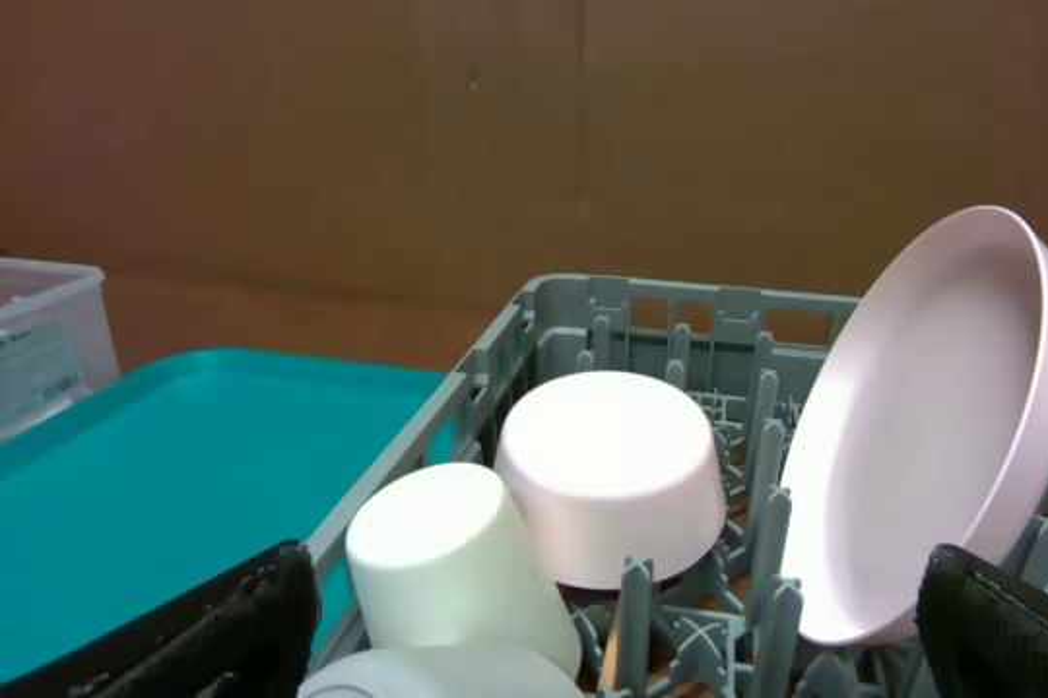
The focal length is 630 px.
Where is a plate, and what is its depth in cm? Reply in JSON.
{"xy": [932, 427], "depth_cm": 26.6}
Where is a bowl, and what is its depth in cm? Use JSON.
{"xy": [612, 475], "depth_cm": 26.5}
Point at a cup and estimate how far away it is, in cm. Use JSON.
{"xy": [457, 563], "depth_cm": 20.2}
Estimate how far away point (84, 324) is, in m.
0.444
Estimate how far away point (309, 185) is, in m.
0.653
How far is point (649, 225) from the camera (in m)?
0.597
